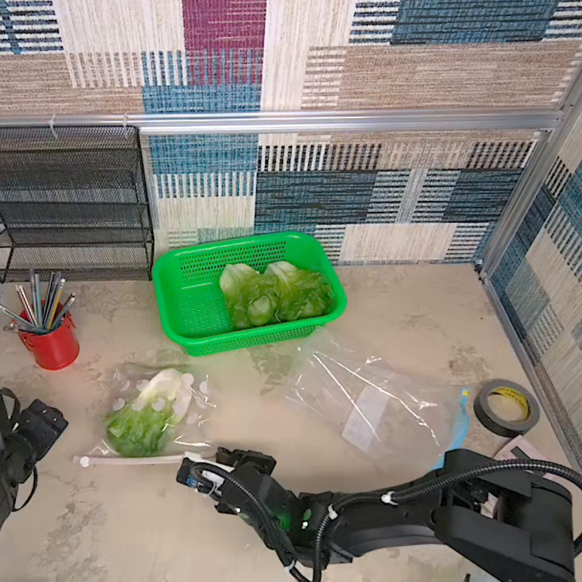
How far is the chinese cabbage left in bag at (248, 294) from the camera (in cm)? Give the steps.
Opposite edges: (237, 262), (258, 326)
Real size ~ 14.4 cm
Apparent size = sqrt((258 - 237)**2 + (326 - 262)**2) = 67 px
Focal length ~ 520 px
Distance from the camera = focal length * real size / apparent size = 520 * 14.4 / 67 = 111.8 cm
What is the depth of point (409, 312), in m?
1.144
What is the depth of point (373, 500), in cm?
58.6
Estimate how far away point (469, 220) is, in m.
1.171
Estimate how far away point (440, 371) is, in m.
1.050
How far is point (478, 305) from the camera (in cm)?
116.7
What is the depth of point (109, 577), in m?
0.818
